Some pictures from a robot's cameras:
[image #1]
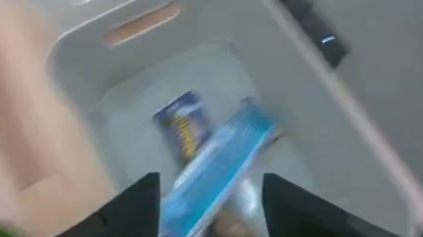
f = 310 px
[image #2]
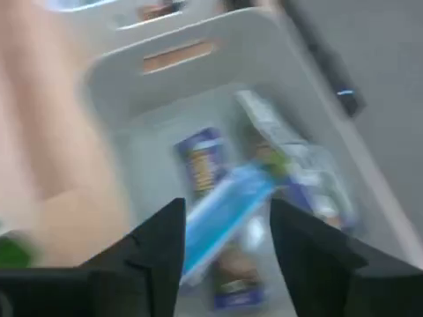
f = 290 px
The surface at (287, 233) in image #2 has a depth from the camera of 3.5 in.
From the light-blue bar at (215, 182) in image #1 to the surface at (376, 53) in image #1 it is 8.0 in.
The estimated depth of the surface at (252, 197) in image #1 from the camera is 10.1 in.
